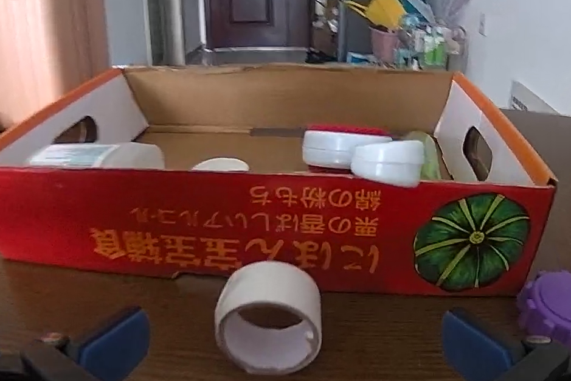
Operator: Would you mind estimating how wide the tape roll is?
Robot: 4.2 cm
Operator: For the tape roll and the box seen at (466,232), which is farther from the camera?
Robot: the box
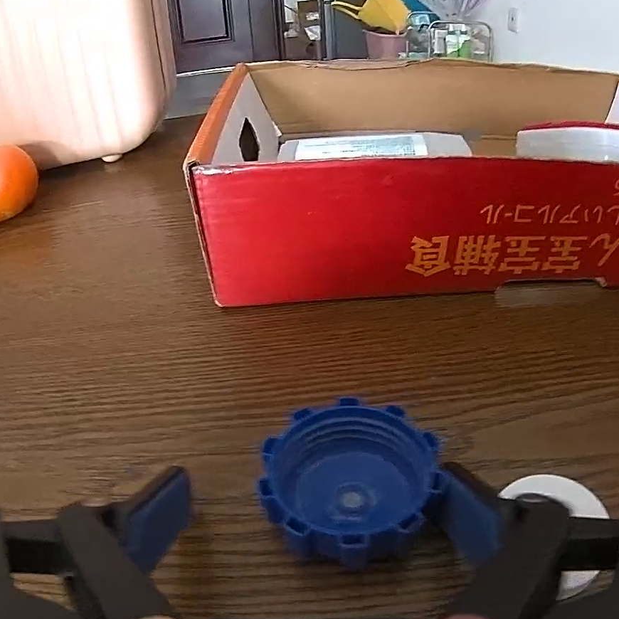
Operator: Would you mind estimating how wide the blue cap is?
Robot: 4.9 cm
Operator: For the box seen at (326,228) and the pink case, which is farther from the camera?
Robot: the pink case
